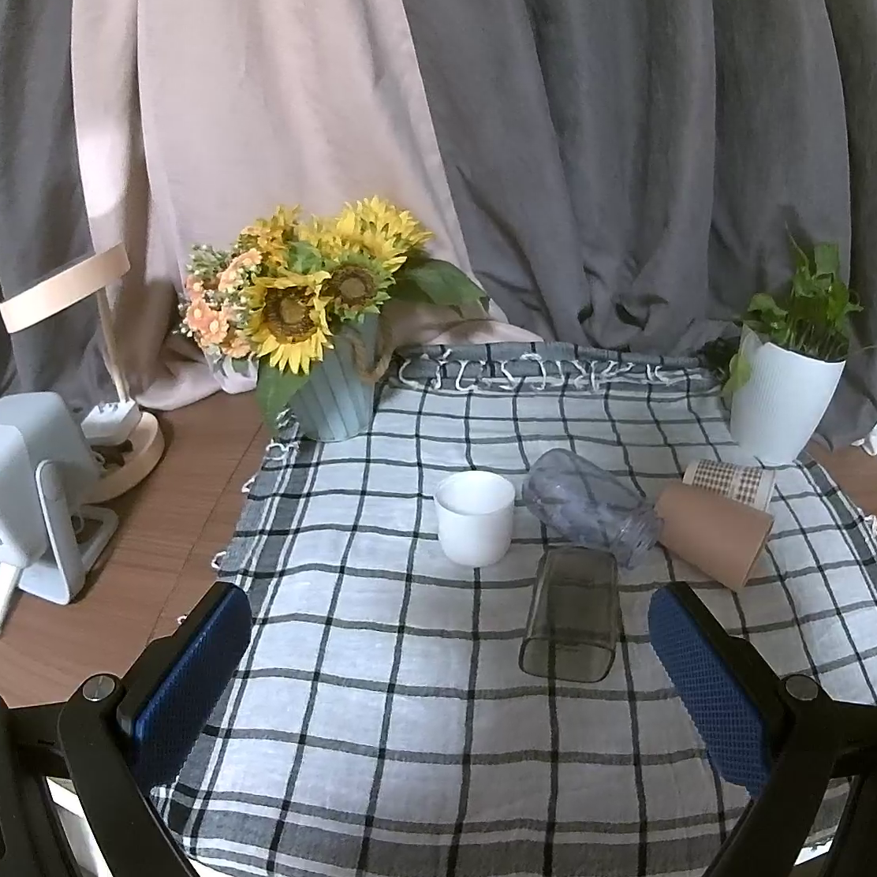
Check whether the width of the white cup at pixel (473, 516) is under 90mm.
Yep
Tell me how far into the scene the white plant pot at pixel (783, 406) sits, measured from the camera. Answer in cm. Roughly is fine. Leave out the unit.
46
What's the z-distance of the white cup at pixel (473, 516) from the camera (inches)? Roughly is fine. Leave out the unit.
15
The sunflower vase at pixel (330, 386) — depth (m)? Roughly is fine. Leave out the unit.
0.52
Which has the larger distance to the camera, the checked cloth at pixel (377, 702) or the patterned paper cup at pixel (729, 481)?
patterned paper cup
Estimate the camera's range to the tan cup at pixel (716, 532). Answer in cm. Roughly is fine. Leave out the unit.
36
